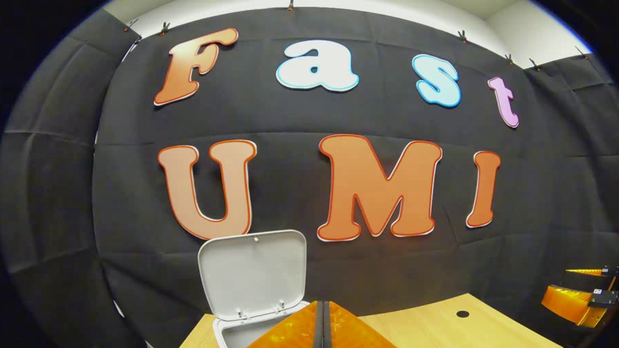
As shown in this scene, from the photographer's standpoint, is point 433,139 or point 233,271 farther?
point 433,139

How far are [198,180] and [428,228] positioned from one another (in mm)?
697

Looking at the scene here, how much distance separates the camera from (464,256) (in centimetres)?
61.0

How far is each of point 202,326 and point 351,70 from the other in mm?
1130

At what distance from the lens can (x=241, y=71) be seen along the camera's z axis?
569mm

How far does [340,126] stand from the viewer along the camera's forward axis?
57.5 centimetres

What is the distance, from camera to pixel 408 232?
1.891ft

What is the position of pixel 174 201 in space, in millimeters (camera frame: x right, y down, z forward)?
(-401, 77, 554)

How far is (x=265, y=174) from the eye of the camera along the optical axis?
55.2cm

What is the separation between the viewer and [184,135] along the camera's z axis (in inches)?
21.65

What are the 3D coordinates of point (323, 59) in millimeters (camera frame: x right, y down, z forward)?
(38, -406, 590)

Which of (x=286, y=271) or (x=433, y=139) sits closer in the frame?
(x=286, y=271)

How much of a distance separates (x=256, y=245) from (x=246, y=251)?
21 millimetres

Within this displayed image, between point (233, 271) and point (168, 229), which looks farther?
point (168, 229)

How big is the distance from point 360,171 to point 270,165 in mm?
234

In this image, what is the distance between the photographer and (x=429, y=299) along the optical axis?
24.29 inches

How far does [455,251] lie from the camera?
23.80 inches
